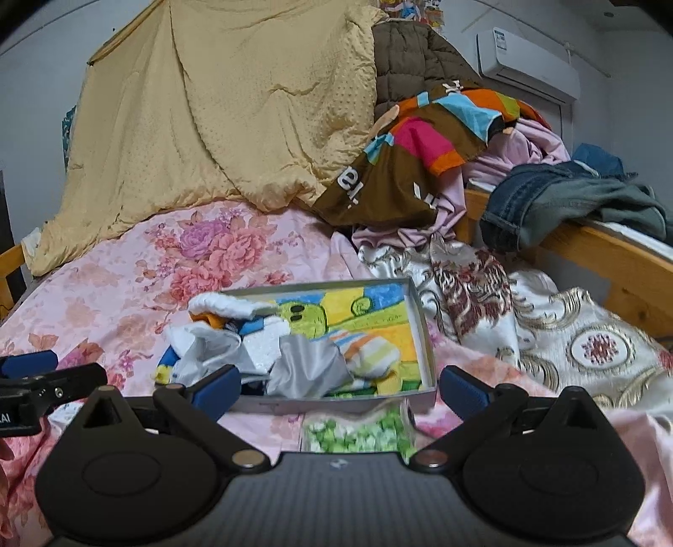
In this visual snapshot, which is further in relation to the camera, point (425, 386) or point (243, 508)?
point (425, 386)

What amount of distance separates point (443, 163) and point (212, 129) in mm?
718

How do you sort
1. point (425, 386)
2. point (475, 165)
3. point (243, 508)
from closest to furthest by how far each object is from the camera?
point (243, 508)
point (425, 386)
point (475, 165)

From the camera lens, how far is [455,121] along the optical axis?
552 millimetres

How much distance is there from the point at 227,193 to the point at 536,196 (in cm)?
72.8

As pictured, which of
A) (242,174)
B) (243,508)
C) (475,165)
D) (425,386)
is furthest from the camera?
(242,174)

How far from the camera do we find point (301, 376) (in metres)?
0.322

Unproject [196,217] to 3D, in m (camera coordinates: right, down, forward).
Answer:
(-0.375, -0.195, 0.741)

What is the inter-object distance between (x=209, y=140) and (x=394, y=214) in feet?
2.110

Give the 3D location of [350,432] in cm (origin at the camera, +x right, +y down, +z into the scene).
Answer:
(0.9, 12.2, 25.3)

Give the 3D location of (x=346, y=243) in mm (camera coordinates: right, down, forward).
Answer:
(14, -107, 689)

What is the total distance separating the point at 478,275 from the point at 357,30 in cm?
78.8

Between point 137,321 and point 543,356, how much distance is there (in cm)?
61.3

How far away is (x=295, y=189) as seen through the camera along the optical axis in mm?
741

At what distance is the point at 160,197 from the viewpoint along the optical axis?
731mm

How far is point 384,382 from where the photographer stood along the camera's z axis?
0.329 meters

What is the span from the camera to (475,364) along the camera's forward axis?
317 mm

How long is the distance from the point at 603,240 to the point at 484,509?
0.422 meters

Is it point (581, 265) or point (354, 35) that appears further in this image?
point (354, 35)

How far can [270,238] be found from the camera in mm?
724

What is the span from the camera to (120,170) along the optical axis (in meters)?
0.771

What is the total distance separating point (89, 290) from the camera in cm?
49.8
